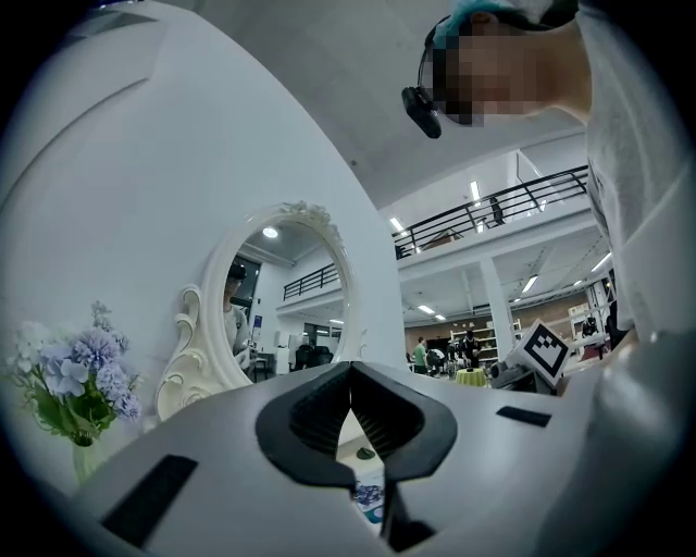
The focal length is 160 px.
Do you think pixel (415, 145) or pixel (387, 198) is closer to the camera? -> pixel (415, 145)
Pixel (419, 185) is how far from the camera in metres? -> 3.97
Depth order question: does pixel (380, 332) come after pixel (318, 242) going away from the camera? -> Yes.
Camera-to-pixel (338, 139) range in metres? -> 3.29
